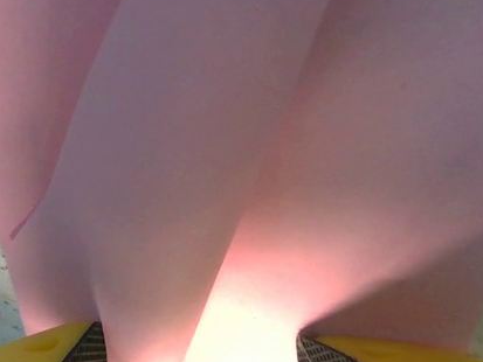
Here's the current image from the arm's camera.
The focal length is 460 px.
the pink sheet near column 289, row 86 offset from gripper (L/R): right: 0.4 inches
